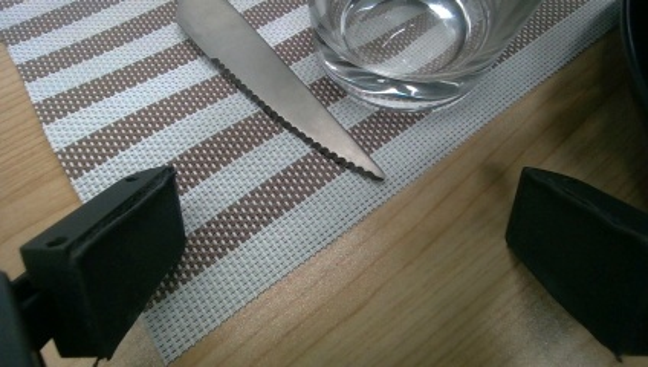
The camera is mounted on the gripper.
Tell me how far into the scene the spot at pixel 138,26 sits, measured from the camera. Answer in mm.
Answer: 127mm
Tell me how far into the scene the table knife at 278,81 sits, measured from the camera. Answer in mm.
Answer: 115mm
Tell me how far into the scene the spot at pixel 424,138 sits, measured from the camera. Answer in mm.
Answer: 108mm
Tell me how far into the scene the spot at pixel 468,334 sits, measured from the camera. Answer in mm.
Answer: 86mm
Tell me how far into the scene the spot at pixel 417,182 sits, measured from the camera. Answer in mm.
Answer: 102mm
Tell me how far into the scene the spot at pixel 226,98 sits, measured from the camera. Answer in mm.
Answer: 114mm
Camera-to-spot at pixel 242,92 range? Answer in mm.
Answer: 115mm
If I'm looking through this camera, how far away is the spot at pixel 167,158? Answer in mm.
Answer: 104mm
